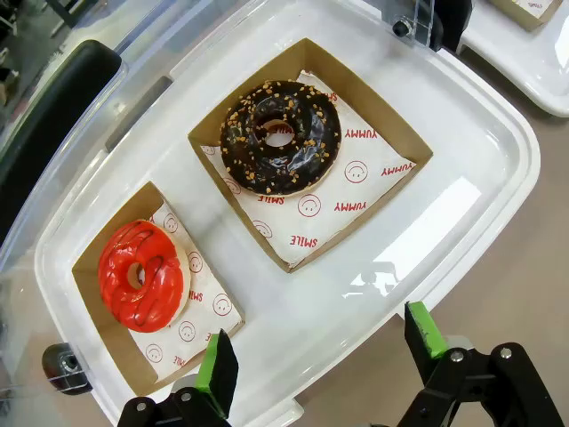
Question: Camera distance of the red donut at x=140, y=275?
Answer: 9.8 inches.

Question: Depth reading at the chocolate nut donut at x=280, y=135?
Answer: 9.4 inches.

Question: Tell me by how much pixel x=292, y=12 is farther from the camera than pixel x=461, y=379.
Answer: 8.0 inches.

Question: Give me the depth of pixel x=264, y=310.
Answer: 9.7 inches.

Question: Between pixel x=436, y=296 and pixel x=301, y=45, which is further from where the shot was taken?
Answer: Pixel x=301, y=45.

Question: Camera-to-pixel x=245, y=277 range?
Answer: 9.9 inches.

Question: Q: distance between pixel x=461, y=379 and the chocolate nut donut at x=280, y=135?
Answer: 8.1 inches.

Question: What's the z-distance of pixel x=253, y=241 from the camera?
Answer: 10.0 inches.

